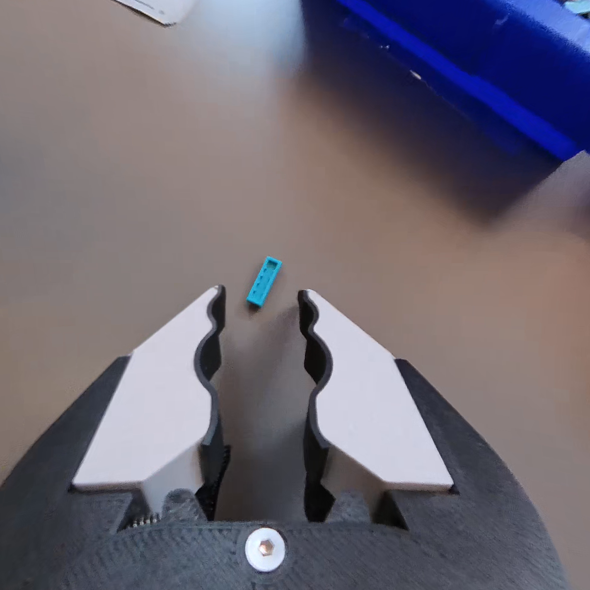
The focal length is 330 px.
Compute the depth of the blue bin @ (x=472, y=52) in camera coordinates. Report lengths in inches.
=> 6.2 in
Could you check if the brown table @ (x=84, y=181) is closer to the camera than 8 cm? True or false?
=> False
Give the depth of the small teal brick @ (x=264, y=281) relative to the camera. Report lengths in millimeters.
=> 160 mm
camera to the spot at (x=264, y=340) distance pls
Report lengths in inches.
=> 6.1 in
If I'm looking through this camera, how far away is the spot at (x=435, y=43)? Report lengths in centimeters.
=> 16.6 cm
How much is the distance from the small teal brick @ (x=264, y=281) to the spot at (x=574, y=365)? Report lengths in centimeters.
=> 14.0 cm
